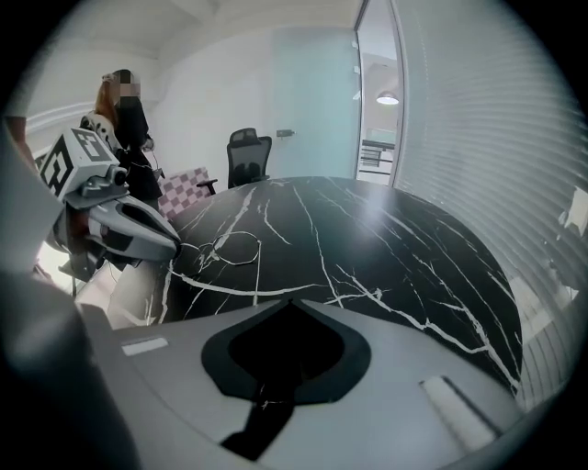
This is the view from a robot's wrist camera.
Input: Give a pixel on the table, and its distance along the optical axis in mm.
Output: (386, 239), 204 mm
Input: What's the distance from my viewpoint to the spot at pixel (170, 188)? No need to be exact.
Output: 881 mm
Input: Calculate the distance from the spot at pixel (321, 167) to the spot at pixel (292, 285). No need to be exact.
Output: 1672 mm
